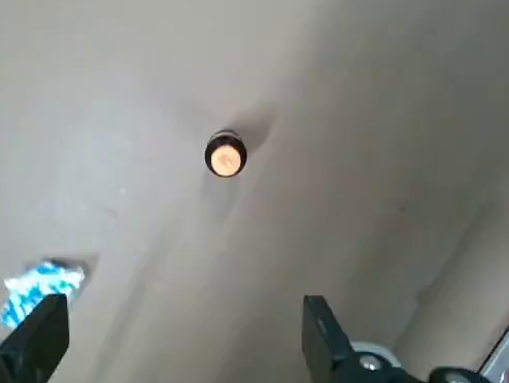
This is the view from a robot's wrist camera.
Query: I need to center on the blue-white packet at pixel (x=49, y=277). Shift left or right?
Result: left
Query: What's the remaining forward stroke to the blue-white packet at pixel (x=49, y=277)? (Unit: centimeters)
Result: 34.1
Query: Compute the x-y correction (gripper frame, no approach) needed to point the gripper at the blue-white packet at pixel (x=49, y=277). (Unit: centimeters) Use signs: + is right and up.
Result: -20.3, -12.9
